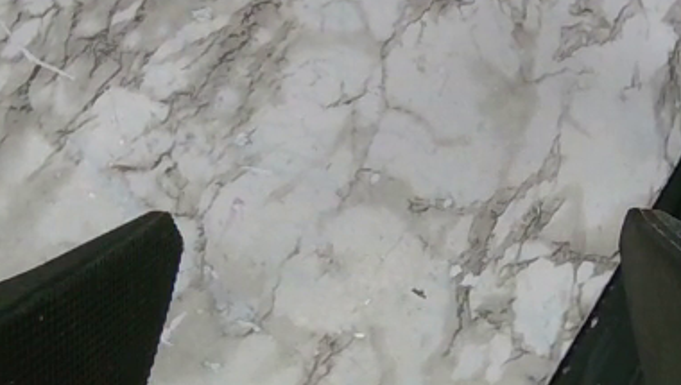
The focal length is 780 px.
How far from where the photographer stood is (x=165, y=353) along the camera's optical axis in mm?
364

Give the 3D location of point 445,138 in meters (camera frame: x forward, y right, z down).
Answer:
(0.445, 0.061, -0.031)

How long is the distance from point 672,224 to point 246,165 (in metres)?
0.290

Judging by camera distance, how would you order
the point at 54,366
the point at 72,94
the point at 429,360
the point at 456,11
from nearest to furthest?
the point at 54,366 → the point at 72,94 → the point at 429,360 → the point at 456,11

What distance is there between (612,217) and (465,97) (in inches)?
4.89

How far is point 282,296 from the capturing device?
1.276 ft

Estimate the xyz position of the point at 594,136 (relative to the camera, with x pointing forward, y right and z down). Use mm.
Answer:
(490, 165, -36)

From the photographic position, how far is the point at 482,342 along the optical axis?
0.426 m

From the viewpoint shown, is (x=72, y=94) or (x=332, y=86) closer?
(x=72, y=94)

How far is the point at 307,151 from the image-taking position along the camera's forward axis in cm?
41.0

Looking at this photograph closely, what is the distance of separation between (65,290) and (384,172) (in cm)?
32.1

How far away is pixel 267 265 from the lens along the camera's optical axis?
389 millimetres

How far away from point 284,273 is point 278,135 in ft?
0.232

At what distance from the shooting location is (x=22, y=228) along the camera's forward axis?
352mm

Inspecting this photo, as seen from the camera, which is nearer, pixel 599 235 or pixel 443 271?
pixel 443 271

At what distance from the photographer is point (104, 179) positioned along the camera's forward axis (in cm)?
37.0

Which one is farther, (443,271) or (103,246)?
(443,271)

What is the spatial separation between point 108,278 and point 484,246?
0.336 m

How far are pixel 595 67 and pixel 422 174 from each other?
161mm

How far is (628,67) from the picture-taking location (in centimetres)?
51.5

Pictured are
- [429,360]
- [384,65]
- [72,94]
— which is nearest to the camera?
[72,94]

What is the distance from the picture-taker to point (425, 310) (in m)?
0.416

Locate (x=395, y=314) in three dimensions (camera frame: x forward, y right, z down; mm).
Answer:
(410, 30, 63)
